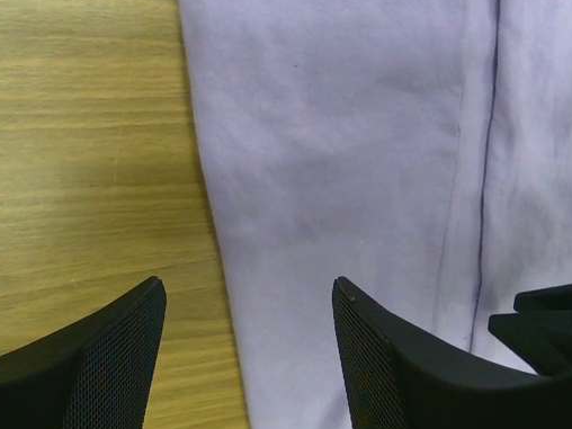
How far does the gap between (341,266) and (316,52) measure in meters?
0.099

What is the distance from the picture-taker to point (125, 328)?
0.107 metres

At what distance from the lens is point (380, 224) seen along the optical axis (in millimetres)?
216

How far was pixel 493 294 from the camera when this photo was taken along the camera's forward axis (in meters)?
0.258

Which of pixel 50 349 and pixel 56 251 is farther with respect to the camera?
pixel 56 251

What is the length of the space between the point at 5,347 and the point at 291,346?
0.430ft

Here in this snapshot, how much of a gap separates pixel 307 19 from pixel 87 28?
0.079 meters

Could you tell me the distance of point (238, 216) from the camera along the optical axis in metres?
0.190

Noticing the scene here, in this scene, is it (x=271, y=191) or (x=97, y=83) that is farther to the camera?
(x=271, y=191)

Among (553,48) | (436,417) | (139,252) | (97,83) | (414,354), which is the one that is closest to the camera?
(436,417)

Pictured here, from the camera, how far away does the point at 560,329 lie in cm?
18.0

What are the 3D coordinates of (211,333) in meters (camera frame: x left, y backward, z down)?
(0.036, -0.208, 0.057)

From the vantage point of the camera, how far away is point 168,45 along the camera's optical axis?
0.521ft

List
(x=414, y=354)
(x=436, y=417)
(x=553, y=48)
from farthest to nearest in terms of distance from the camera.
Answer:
(x=553, y=48)
(x=414, y=354)
(x=436, y=417)

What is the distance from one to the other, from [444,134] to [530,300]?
9.8cm

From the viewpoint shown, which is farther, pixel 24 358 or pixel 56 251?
pixel 56 251

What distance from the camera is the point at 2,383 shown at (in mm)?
60

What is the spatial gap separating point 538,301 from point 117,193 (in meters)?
0.206

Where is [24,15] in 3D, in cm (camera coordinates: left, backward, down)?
(8.6, -14.2, -6.5)

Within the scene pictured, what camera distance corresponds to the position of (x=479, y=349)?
27.1cm

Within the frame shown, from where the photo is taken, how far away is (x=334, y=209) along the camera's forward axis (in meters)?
0.204

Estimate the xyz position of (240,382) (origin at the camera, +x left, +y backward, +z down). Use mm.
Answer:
(24, -224, 87)

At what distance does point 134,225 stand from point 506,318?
0.589 feet
